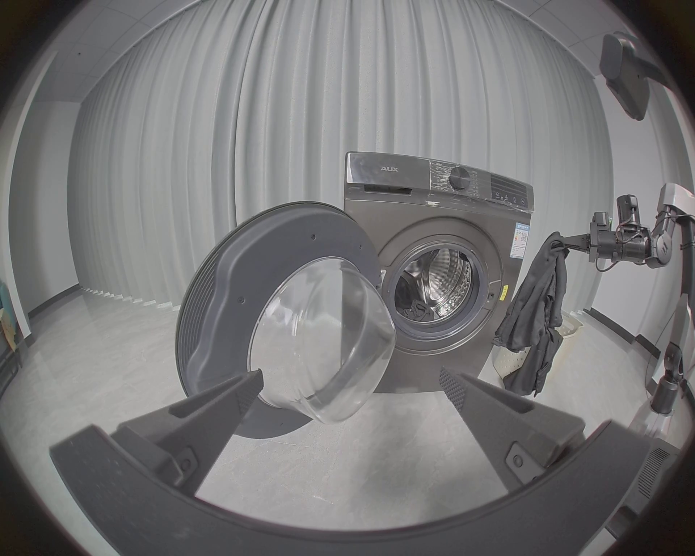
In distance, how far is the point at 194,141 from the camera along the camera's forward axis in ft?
2.549

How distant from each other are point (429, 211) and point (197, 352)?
545mm

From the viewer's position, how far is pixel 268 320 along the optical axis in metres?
0.222

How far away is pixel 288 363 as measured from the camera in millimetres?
222

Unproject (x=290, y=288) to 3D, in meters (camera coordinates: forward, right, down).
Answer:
(0.242, -0.075, 0.015)

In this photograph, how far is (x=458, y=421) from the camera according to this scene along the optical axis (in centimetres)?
54.3

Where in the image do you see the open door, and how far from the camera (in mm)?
(290, 311), 231 mm

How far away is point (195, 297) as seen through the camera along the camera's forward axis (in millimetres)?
168

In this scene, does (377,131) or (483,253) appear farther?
(377,131)

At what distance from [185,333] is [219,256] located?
95mm

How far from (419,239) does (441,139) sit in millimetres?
803

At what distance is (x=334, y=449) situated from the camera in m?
0.475

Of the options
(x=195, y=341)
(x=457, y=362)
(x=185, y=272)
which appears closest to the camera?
(x=195, y=341)

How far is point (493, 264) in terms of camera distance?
49.7 centimetres

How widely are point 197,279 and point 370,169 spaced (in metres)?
0.432

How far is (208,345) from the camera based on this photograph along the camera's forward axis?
173mm

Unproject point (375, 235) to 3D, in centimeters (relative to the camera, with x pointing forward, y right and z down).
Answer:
(48.6, 7.4, -11.0)

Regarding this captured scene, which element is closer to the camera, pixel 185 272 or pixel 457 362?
pixel 457 362
